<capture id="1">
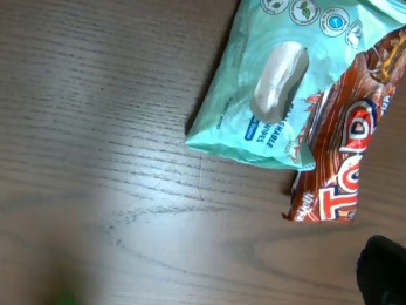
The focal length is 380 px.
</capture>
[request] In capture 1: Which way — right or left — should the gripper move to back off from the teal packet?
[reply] Left.
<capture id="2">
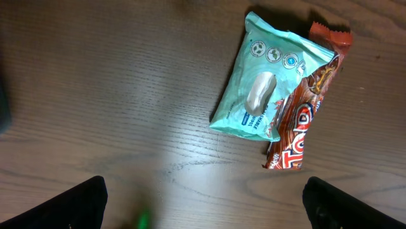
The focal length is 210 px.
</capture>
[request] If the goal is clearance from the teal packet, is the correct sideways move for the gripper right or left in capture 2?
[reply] Left.
